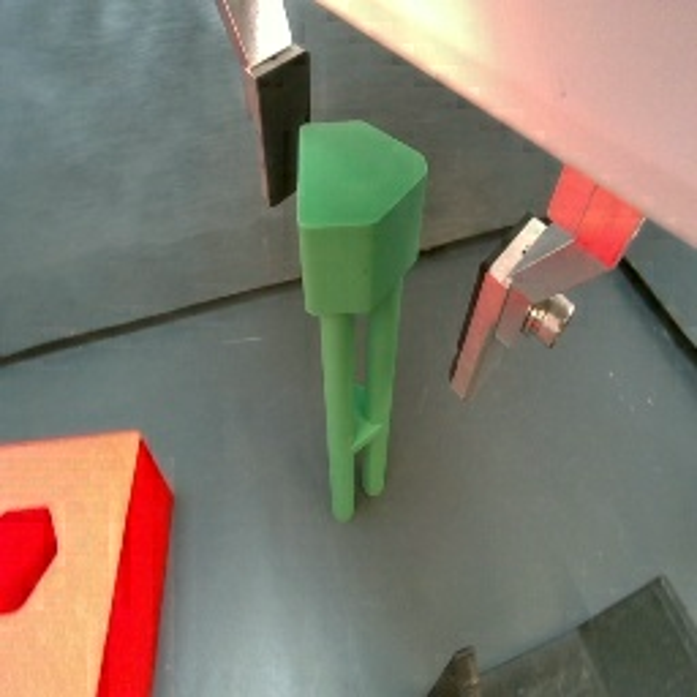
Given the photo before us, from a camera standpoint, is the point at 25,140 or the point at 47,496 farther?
the point at 25,140

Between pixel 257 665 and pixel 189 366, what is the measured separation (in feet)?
0.476

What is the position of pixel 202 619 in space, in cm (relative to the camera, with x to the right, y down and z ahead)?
(-6.6, 9.7, 20.3)

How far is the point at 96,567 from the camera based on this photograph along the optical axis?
0.167m

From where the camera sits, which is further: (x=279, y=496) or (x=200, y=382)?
(x=200, y=382)

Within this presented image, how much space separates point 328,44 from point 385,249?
0.717ft

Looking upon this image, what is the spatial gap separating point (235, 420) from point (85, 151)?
163 millimetres

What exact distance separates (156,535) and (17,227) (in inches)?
7.22

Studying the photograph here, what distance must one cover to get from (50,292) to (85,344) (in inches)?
1.28

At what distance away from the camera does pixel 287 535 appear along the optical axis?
0.223m

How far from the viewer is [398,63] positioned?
300 millimetres

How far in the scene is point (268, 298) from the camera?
307mm

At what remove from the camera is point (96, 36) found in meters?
0.266

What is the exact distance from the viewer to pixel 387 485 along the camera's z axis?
0.772 ft

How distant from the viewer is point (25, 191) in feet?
0.879

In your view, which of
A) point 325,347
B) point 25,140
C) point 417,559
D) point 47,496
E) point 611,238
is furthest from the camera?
point 25,140

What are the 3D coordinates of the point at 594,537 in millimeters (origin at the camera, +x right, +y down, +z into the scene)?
(132, 72, 219)

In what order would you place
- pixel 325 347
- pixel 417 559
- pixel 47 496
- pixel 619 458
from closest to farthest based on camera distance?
pixel 325 347 → pixel 47 496 → pixel 417 559 → pixel 619 458

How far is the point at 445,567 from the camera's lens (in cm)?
21.3

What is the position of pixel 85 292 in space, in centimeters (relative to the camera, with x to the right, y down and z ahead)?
(-16.9, -2.9, 28.1)

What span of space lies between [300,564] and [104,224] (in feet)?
0.679

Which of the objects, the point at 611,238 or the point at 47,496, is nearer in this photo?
the point at 611,238

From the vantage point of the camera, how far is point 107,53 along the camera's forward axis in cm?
26.8
